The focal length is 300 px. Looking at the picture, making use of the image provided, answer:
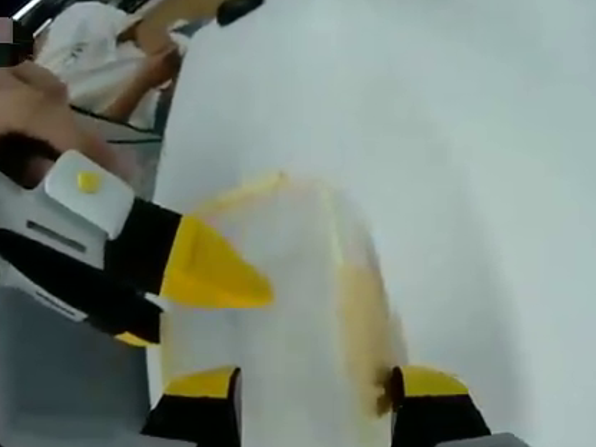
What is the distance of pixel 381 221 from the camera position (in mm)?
203

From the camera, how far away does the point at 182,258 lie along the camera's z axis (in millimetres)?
92

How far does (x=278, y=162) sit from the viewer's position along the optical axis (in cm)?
26.7

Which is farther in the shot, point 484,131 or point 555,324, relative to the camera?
point 484,131

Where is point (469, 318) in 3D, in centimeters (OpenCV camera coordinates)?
(10.1, 5.7, 15.4)

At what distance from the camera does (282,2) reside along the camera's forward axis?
1.353 ft

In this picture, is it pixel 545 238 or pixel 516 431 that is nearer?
pixel 516 431

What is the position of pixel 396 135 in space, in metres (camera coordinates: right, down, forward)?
(0.076, -0.069, 0.222)

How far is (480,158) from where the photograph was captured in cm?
18.4

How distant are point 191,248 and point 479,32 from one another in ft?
1.05

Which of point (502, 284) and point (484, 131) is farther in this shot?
point (484, 131)

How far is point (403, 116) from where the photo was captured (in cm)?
22.5

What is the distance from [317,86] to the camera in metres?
0.28

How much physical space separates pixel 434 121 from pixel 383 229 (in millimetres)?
98

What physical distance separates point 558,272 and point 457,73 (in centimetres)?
18.3

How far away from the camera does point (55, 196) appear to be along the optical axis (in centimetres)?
6.8

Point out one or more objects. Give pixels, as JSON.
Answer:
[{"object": "container", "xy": [280, 345]}]

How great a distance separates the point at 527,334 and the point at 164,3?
208.3cm
